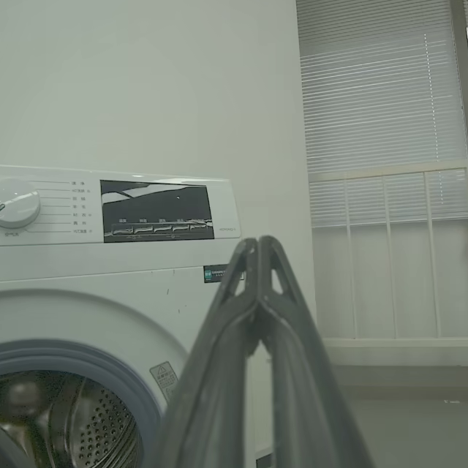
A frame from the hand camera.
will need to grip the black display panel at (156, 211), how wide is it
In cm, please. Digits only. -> 8.2
